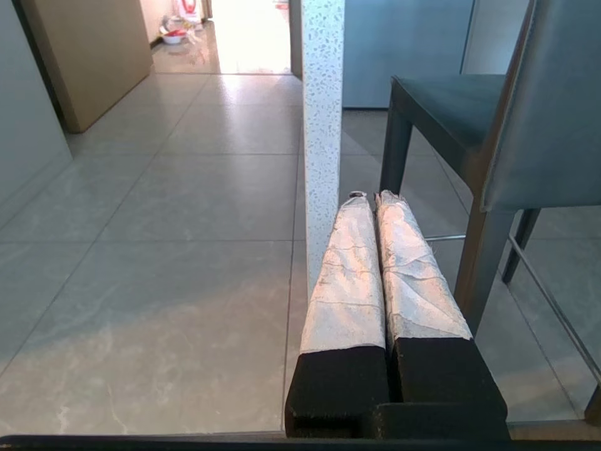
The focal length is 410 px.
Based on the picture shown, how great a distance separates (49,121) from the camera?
1587 mm

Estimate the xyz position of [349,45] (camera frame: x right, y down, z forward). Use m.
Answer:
(0.243, -0.871, 1.974)

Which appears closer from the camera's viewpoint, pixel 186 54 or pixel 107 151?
pixel 107 151

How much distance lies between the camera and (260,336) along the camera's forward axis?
0.977 m

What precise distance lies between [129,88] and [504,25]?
2.065 m

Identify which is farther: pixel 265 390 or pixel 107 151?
pixel 107 151

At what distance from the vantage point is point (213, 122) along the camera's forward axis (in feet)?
6.737

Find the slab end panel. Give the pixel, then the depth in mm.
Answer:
(321,124), 443 mm

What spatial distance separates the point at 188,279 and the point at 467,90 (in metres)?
0.841

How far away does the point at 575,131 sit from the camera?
400 mm

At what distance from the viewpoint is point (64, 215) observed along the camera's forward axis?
55.43 inches

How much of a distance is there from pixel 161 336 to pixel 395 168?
0.661m

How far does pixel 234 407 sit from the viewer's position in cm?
83.1

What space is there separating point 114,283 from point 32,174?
2.122 feet

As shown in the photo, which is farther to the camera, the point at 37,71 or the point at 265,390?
the point at 37,71

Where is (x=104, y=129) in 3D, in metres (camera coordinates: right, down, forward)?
(-0.908, -0.446, 2.003)

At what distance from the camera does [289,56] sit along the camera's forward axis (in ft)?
9.953

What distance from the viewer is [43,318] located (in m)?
1.045
